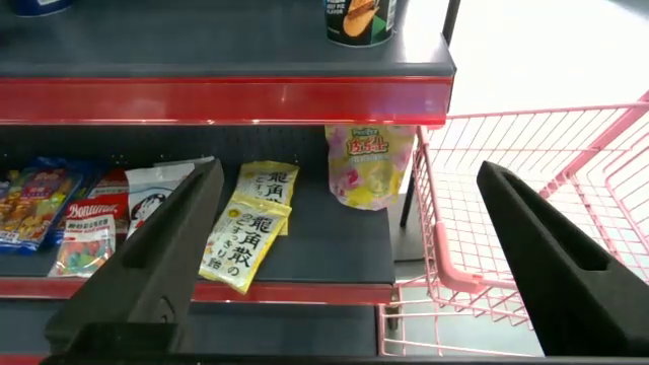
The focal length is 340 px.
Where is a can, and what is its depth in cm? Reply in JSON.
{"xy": [359, 18], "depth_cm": 27.9}
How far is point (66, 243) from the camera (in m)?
0.65
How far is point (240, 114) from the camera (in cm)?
28.7
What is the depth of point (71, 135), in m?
0.76
